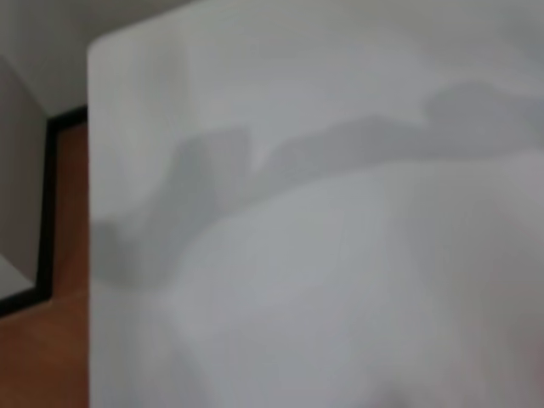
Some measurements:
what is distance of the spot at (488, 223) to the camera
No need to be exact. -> Approx. 14 inches
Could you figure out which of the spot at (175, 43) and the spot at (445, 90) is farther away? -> The spot at (175, 43)
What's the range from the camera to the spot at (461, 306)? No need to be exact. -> Approx. 13 inches
